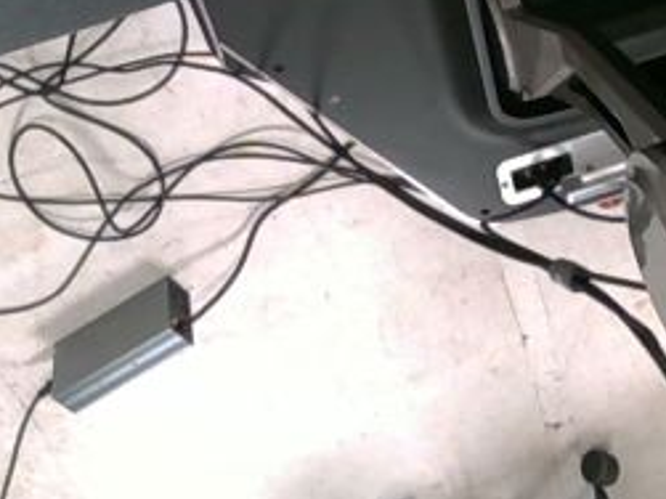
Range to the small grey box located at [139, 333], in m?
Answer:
1.42 m
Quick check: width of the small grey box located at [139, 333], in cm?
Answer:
10 cm
